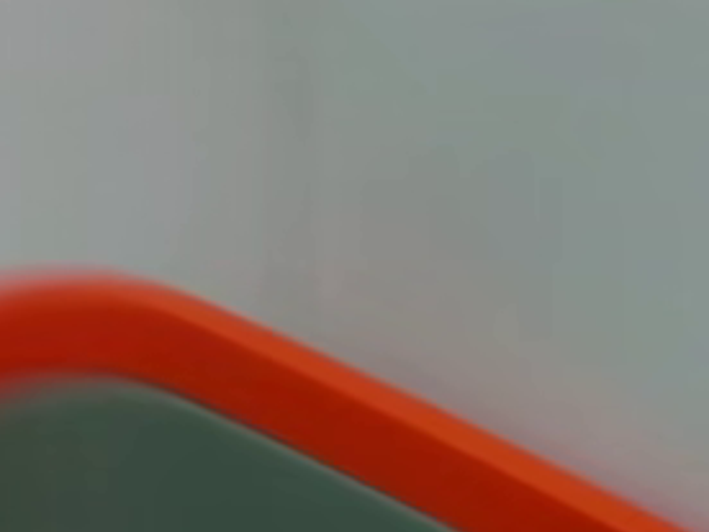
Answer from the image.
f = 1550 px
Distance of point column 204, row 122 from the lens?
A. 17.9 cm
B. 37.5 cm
B
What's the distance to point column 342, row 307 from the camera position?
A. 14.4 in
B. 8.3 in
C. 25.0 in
A
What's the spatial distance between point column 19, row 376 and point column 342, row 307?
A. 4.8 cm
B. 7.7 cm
B
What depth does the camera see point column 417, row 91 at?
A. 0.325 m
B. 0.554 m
A
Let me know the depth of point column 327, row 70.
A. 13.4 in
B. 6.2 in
A
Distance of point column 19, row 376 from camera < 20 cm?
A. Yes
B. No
B
